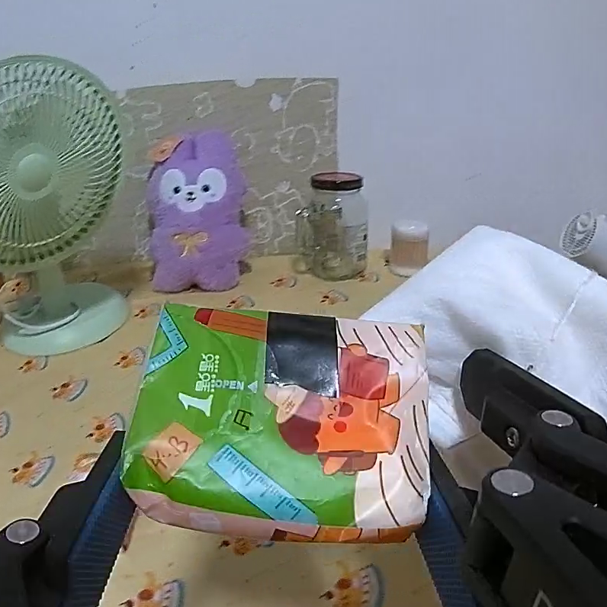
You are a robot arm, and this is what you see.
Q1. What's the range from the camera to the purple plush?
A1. 0.605 m

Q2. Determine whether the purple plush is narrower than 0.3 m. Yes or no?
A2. yes

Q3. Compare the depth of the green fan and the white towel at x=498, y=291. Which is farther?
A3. the green fan

